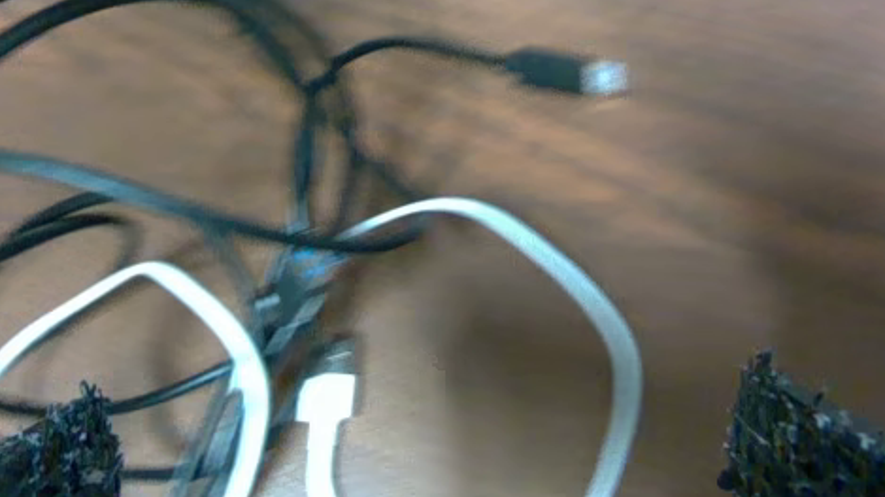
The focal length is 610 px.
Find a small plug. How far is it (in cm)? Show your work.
Position in the image: (548, 68)
Opposite edges: (504, 62), (627, 82)
Size in pixels = √((627 - 504)² + (82 - 62)²) = 125 px
Actual size ≈ 4.7 cm
Depth = focal length · actual size / size in pixels = 610 · 4.7 / 125 = 22.9 cm
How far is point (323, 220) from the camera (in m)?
0.227
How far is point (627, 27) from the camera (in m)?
0.238
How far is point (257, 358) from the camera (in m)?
0.204
